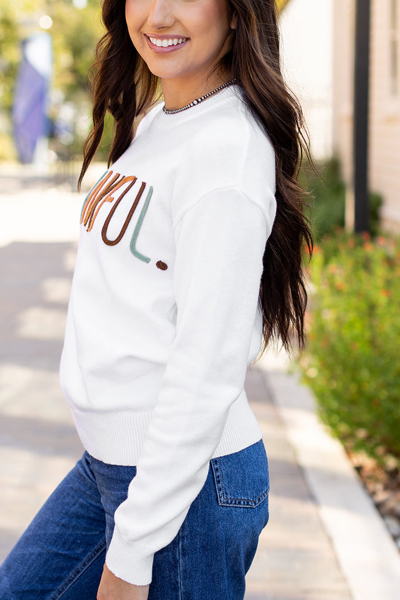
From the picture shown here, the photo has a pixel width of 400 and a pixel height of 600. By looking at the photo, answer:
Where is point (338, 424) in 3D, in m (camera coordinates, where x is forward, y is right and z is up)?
(4.48, 0.69, -0.62)

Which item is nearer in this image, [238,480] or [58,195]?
[238,480]

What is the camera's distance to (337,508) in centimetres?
398

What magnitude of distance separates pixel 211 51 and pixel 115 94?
1.49ft

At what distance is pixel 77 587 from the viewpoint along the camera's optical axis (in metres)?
1.87

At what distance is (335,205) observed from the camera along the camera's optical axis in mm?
11013

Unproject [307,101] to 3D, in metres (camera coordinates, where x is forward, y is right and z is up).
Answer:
(1.98, 0.24, 0.44)

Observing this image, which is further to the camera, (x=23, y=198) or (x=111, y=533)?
(x=23, y=198)

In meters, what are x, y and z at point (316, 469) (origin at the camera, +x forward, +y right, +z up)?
(4.44, 0.58, -0.84)

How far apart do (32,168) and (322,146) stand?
19008mm

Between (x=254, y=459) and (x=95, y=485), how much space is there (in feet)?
1.24

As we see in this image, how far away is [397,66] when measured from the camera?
30.7ft

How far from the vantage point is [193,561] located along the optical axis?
1.55 metres

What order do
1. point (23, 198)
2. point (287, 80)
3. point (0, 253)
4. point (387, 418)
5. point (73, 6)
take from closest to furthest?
point (287, 80) < point (387, 418) < point (0, 253) < point (23, 198) < point (73, 6)

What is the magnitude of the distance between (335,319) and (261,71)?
313 centimetres

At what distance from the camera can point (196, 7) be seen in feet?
5.29

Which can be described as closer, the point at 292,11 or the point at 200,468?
the point at 200,468

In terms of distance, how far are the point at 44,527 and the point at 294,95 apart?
3.36 ft

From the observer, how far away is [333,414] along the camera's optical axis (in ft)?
14.6

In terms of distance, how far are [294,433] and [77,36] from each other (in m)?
43.8

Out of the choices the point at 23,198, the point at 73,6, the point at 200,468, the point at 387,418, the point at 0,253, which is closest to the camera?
the point at 200,468

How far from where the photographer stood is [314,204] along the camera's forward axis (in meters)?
2.11

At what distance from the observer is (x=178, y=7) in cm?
162
